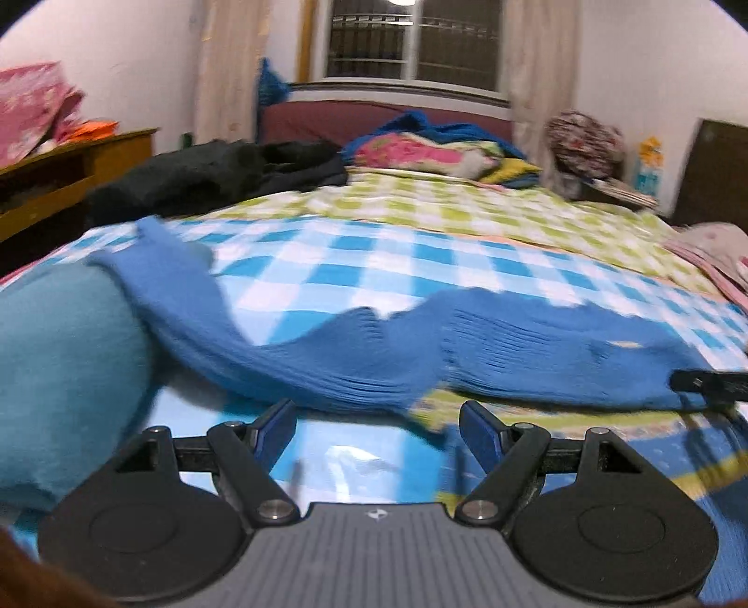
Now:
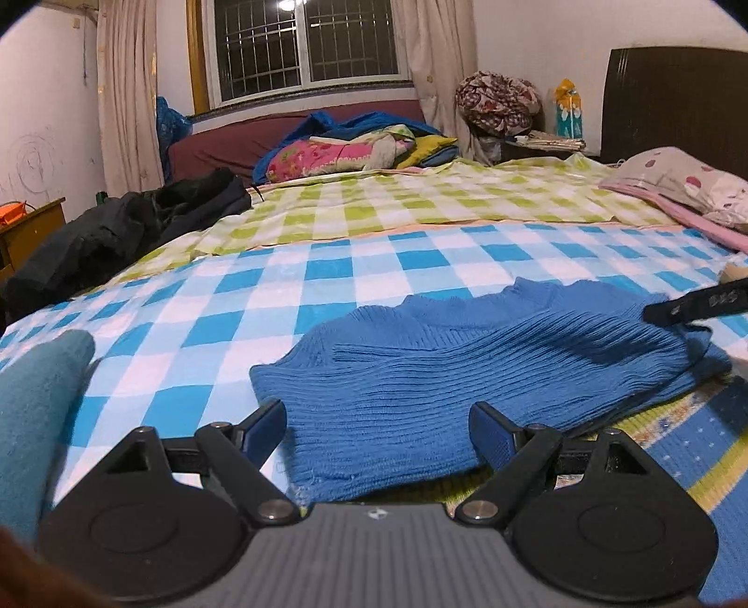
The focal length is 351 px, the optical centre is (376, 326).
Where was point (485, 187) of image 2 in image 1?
[563, 220]
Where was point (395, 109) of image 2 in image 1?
[488, 125]
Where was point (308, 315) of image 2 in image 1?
[420, 285]
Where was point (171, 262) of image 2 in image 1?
[276, 213]
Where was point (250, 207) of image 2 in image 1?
[347, 183]
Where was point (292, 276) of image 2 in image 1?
[402, 251]
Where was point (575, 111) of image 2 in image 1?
[655, 169]
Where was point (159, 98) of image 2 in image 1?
[264, 59]
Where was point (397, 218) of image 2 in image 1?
[487, 227]
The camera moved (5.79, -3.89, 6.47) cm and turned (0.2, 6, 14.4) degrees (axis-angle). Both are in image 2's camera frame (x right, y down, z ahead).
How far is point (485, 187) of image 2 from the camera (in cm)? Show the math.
In image 1: (563, 220)
Lens distortion: too large to triangulate
Depth ~ 77.4 cm
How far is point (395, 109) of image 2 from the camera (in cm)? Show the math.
In image 1: (488, 125)
Lens distortion: too large to triangulate
Depth ~ 176.7 cm
